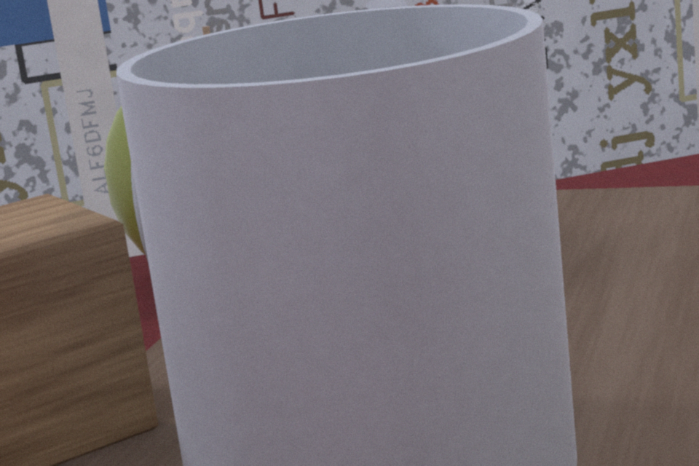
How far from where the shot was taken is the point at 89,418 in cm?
34.4

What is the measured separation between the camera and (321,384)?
264 mm

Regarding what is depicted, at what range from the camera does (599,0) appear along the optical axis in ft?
2.638

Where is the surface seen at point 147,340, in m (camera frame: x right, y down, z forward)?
(-0.063, 0.034, 0.424)

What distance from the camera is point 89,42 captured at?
2.433ft

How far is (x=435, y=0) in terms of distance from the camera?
2.562ft

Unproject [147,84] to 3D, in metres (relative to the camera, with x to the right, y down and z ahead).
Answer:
(-0.039, -0.029, 0.263)

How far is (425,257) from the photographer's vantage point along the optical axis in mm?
258

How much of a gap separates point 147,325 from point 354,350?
7.39 inches

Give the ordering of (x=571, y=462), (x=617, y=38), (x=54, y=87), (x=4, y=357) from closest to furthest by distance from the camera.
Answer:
(x=571, y=462) < (x=4, y=357) < (x=54, y=87) < (x=617, y=38)

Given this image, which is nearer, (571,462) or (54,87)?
(571,462)

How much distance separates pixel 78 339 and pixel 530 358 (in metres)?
0.121

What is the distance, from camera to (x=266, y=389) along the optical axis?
26.8cm

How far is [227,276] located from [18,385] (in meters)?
0.094

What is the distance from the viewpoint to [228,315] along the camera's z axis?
0.876 ft

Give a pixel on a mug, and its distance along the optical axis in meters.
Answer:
(356, 239), 0.255 meters

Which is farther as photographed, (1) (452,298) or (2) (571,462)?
(2) (571,462)
